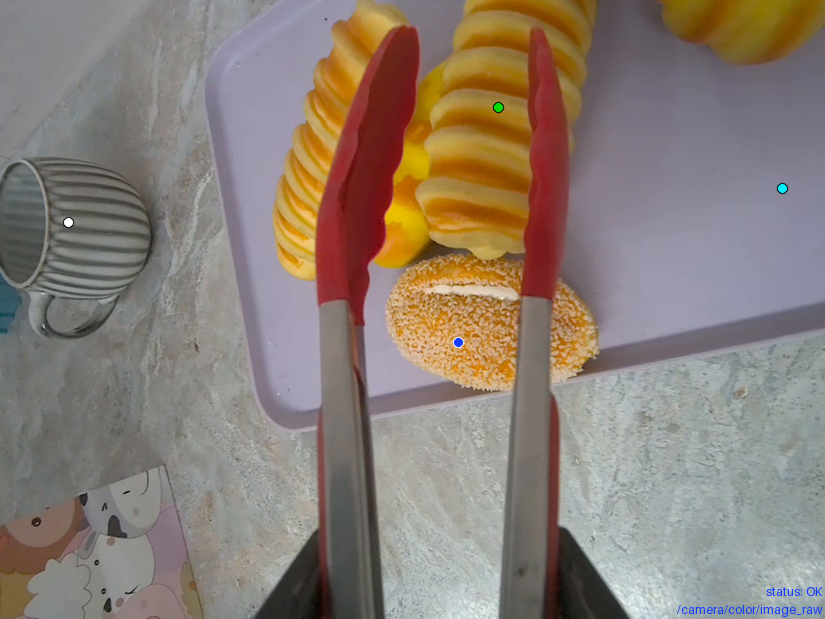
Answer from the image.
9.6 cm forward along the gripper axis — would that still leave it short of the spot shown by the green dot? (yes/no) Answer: Yes
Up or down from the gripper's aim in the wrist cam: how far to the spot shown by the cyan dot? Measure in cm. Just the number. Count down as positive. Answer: -4.3
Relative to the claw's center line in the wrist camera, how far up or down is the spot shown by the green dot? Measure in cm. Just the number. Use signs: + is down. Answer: -7.4
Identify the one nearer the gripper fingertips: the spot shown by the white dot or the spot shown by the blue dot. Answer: spot shown by the blue dot
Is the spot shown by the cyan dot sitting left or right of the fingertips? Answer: right
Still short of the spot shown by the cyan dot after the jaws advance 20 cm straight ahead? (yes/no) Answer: No
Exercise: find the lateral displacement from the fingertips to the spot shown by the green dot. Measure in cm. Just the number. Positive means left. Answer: -2.7
